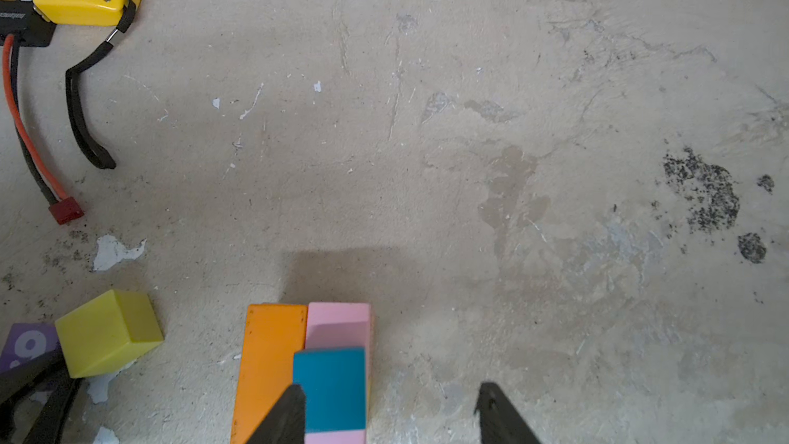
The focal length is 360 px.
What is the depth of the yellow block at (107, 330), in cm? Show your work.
Physical size ≈ 3.7 cm
Edge pixels: (95, 298), (121, 368)
Apparent size = sqrt((121 - 95)^2 + (368 - 298)^2) = 75 px
Distance = focal length * physical size / apparent size = 360 * 3.7 / 75 = 17.8 cm
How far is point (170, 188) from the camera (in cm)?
23.1
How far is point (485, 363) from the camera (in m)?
0.21
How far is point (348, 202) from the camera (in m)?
0.23
